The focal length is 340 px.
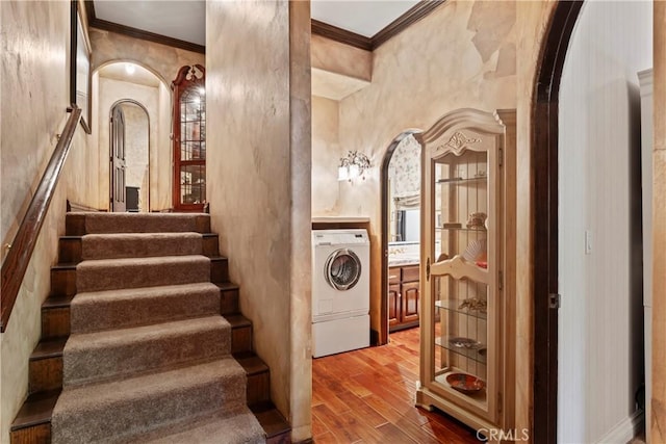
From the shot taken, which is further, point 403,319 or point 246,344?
point 403,319

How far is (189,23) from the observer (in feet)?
13.4

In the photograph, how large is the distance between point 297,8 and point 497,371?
2319mm

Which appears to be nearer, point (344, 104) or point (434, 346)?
point (434, 346)

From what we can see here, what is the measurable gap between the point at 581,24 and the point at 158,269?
2936mm

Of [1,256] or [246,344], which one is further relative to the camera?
[246,344]

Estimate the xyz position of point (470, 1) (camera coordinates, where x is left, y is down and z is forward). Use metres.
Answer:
(-1.05, -1.67, 2.61)

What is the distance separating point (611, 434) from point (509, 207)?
1435mm

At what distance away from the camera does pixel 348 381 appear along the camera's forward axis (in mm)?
2811

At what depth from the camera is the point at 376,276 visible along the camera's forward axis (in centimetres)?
372

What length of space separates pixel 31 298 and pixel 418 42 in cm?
335

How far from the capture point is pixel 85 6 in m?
3.61

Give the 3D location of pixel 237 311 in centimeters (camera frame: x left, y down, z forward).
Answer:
(70, 65, 252)

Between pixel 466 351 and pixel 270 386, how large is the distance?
1.34 meters

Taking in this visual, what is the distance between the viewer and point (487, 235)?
2.12 metres

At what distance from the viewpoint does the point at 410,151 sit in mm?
4668

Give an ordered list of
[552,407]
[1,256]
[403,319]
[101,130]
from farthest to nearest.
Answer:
[101,130] > [403,319] > [552,407] > [1,256]

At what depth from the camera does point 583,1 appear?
1.37 meters

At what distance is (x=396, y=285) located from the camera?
3.94m

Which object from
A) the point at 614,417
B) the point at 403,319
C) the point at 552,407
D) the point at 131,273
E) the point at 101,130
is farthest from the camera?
the point at 101,130

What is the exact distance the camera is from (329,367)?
3098 mm

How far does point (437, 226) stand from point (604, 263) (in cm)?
96

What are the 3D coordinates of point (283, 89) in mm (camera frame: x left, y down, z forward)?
(273, -729, 1900)
